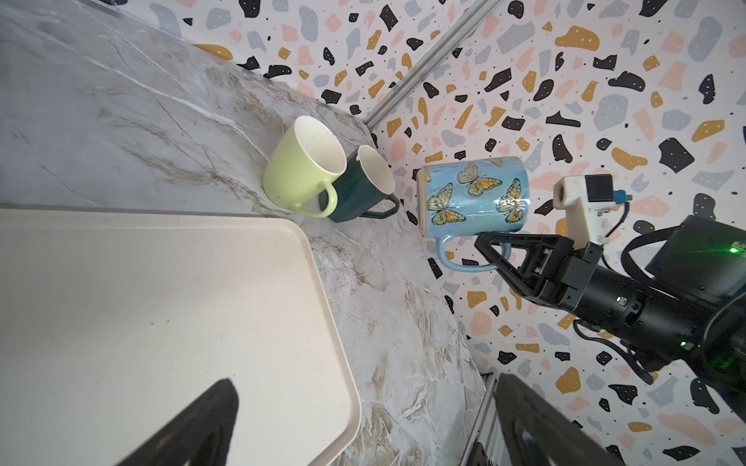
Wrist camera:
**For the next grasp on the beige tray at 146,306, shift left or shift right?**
Left, judging by the image.

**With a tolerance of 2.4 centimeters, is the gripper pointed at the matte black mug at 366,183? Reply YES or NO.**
YES

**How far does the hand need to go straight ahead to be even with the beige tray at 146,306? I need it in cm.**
11.2 centimeters in the pointing direction.

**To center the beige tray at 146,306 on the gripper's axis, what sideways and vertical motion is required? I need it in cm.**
Move the gripper 18.8 centimeters to the left and 5.6 centimeters down.

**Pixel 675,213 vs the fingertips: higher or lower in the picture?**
Pixel 675,213 is higher in the picture.

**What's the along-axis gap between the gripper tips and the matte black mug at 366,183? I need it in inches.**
That'd be 11.9 inches.

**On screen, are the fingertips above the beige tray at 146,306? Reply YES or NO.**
NO.

